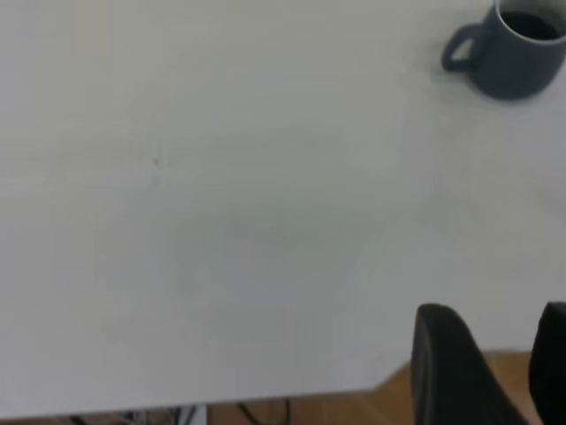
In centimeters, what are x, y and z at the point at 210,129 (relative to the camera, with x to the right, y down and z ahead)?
(-8.3, -9.4, 57.3)

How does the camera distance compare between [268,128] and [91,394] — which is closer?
[91,394]

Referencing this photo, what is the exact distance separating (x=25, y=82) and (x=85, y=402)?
13.92 inches

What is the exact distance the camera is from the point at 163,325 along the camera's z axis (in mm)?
490

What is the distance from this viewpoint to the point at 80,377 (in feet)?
1.55

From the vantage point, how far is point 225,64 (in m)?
0.61

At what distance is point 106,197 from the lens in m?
0.54

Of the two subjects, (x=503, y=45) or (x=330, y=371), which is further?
(x=503, y=45)

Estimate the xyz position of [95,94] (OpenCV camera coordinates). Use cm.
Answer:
(-20.9, -13.5, 59.2)

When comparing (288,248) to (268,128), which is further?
(268,128)

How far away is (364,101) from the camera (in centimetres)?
58.4

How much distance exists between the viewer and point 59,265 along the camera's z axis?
1.690ft

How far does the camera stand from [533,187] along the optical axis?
540 millimetres

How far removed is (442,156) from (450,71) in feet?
0.35

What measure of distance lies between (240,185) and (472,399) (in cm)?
47.3

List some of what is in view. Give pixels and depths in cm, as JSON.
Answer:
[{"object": "cup", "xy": [517, 52], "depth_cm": 51.7}]

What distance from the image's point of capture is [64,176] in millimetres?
553

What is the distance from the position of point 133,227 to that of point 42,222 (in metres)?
0.09
